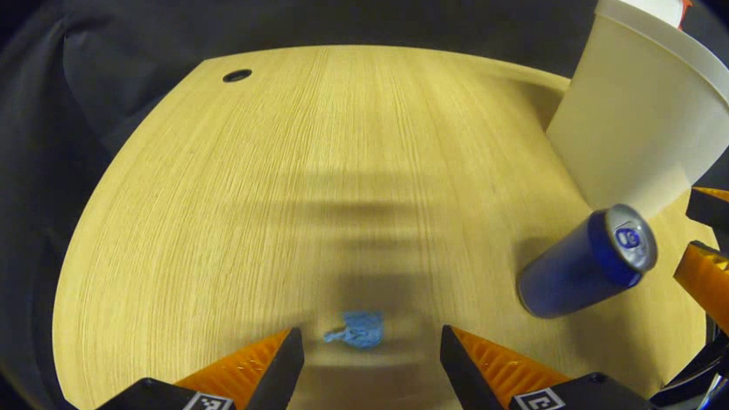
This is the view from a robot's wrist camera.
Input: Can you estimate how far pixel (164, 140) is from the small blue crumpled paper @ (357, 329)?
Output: 31.9 cm
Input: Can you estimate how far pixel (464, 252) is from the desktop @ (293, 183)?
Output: 15.6 cm
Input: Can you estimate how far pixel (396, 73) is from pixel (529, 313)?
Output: 38.4 cm
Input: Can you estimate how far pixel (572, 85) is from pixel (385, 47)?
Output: 32.8 cm
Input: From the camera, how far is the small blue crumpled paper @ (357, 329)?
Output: 16.1 cm
